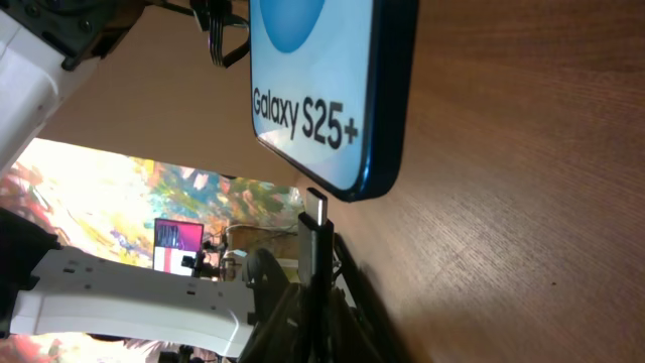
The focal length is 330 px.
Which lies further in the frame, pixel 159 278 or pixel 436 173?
pixel 436 173

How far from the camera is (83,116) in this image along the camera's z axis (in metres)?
0.730

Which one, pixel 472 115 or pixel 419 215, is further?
pixel 419 215

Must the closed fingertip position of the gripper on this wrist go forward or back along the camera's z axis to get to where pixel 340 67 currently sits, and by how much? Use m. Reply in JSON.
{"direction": "back", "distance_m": 0.037}

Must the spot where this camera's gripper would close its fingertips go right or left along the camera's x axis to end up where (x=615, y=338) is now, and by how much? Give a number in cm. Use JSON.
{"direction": "right", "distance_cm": 16.8}

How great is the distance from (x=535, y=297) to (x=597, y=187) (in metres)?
0.086

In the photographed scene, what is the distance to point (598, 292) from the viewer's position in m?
0.196

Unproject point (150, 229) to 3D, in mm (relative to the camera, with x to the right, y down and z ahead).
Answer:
(-1422, 406, 2739)

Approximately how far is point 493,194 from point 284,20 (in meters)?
0.259

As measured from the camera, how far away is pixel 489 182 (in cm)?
28.6

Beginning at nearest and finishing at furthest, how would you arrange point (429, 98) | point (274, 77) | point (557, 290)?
point (274, 77) < point (557, 290) < point (429, 98)

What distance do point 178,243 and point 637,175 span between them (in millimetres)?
2863

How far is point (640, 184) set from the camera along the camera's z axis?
185 mm

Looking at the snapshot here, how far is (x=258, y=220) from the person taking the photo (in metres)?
2.956

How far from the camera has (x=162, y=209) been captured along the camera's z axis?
2724mm

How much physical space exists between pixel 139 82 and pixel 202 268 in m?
1.757

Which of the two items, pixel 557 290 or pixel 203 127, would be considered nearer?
pixel 557 290

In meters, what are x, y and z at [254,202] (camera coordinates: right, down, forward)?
(-0.578, 0.187, 2.908)

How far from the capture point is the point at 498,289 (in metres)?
0.260

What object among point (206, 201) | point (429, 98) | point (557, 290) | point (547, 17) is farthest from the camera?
point (206, 201)

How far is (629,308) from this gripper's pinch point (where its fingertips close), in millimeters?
196

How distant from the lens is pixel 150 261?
111.31 inches

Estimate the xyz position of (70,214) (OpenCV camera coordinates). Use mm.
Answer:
(-1975, 262, 2563)

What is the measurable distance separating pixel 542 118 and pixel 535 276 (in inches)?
4.65

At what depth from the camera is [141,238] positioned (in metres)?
2.742

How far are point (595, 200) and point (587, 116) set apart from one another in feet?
0.187

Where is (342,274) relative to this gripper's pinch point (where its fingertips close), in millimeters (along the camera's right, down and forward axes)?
(34, 107, 401)
